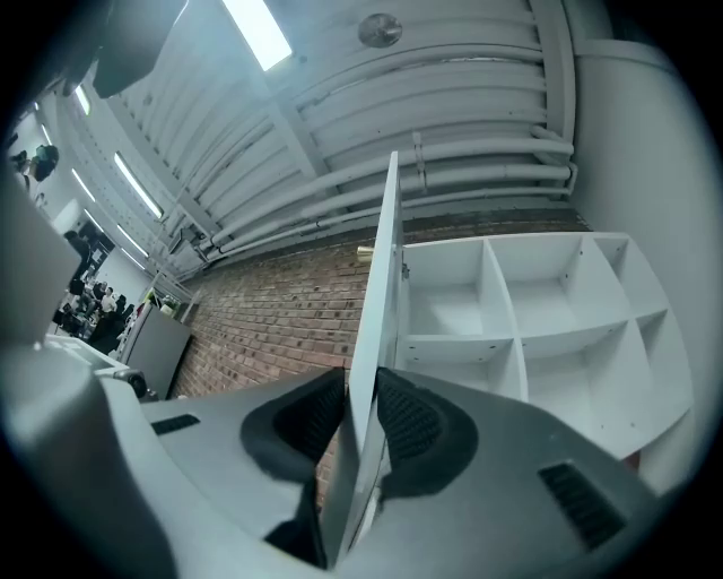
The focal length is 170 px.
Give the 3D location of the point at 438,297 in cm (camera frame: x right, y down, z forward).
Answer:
(30.4, 3.6, 63.8)

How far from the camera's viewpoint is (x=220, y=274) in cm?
191.5

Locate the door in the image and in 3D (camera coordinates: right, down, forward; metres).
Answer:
(383,284), at (0.017, -0.003, 0.130)

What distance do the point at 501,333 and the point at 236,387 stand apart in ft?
4.194

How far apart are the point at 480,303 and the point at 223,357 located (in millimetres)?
1562

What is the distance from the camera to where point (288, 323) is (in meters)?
0.948

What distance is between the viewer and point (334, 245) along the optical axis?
1.250 m

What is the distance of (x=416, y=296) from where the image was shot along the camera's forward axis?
0.679 m

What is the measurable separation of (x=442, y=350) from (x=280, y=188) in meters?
1.790

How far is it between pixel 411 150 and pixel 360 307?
868 mm

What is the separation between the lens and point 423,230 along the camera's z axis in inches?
39.85

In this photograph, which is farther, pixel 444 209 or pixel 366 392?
pixel 444 209

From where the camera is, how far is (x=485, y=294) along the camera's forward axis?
48.4cm

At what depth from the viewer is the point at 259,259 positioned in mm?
1639

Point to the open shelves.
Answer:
(531, 329)

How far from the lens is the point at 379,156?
3.569ft

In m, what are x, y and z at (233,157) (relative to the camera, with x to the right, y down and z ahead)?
(-1.211, -1.239, 1.152)

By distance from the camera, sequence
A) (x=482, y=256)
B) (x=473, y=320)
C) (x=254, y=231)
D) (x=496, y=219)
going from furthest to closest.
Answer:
(x=254, y=231), (x=496, y=219), (x=473, y=320), (x=482, y=256)

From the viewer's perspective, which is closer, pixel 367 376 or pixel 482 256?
pixel 367 376
